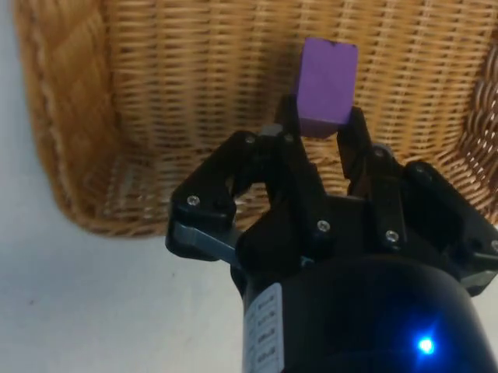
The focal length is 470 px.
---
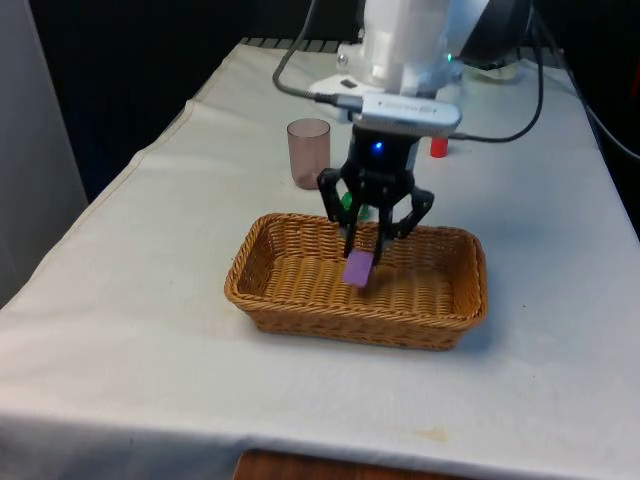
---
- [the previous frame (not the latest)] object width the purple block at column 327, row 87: 2.7 centimetres
